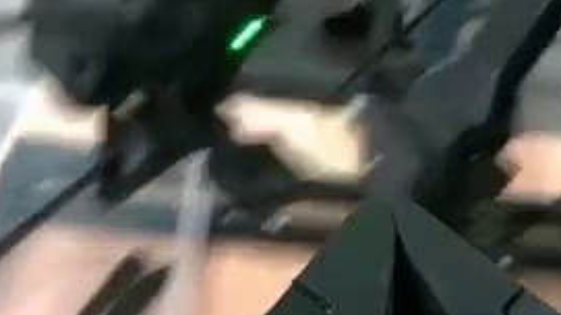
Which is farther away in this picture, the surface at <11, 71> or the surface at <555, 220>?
surface at <11, 71>
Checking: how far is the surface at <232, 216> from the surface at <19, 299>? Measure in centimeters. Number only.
18
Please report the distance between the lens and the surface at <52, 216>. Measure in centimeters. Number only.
57
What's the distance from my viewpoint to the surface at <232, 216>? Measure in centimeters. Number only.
60
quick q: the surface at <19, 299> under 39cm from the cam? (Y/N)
N
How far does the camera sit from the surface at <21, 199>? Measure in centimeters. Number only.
58
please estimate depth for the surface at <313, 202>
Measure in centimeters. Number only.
61
